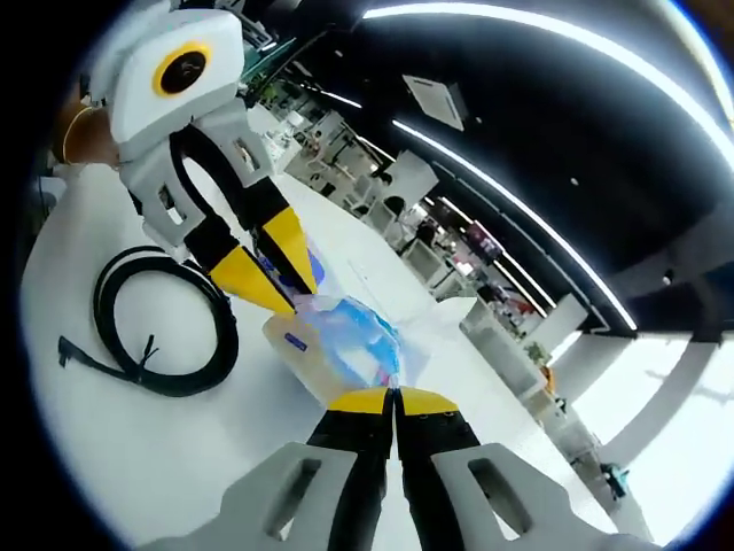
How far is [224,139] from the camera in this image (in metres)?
0.095

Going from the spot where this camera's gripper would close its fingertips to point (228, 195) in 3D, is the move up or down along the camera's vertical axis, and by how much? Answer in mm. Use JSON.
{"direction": "up", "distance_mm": 103}

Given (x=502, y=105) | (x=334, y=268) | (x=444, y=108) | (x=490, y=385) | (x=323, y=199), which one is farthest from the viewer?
(x=444, y=108)

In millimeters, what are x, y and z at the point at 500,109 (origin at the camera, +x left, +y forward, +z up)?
(-1554, 2511, 2360)

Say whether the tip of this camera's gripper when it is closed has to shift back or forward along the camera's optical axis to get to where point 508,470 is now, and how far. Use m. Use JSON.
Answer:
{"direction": "back", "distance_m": 0.083}

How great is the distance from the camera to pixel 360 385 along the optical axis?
0.129m

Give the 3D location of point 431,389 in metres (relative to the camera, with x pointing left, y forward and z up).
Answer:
(-0.076, 0.391, -0.191)

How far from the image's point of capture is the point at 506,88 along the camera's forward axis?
2078 millimetres

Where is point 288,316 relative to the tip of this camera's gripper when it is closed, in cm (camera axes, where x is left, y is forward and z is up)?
(6.8, 0.2, 3.5)

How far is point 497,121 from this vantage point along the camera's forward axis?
2.776m

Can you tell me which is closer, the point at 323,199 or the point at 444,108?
the point at 323,199

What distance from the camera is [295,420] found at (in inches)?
6.59

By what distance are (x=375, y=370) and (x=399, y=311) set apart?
45.6 centimetres

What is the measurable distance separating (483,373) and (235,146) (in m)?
0.837

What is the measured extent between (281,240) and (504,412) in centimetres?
72.5

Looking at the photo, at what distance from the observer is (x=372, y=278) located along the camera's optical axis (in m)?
0.620

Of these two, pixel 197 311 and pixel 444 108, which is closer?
pixel 197 311

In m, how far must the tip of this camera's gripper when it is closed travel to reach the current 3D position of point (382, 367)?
0.017

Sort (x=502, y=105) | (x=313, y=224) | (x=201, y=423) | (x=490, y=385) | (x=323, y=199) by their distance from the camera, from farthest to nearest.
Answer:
(x=502, y=105), (x=323, y=199), (x=490, y=385), (x=313, y=224), (x=201, y=423)

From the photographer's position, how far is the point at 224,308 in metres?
0.178

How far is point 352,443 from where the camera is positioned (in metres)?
0.065

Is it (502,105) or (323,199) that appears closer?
(323,199)

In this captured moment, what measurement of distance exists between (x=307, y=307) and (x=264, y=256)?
1.58 inches

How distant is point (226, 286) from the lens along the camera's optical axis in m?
0.103

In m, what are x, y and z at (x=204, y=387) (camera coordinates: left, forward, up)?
(0.122, 0.116, -0.071)

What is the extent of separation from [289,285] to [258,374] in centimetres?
10.3

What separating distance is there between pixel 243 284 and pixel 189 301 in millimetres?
118
